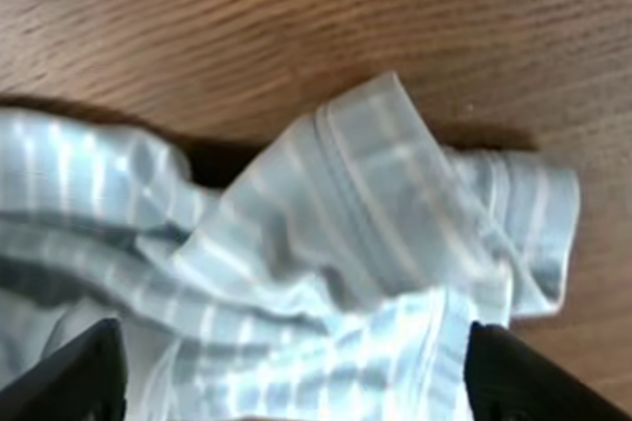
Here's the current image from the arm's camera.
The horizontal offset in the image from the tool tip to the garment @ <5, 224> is 91 mm to the left.
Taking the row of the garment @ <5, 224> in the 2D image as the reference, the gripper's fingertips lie below it.
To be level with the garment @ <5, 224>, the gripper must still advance 64 mm.
